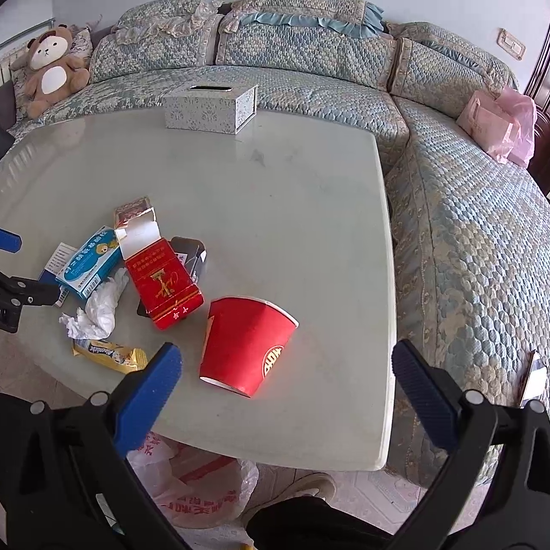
toward the patterned tissue box at 210,108, the camera-relative depth direction for the red cup: farther
Along the image's vertical axis, the patterned tissue box at 210,108 is displaced from the red cup in this direction: up.
